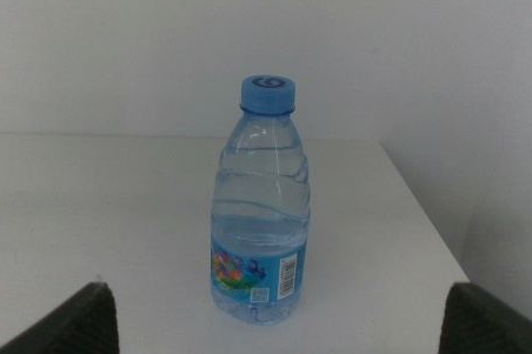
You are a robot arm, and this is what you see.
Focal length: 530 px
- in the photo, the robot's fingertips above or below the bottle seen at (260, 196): Below.
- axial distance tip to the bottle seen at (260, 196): 20.2 cm.
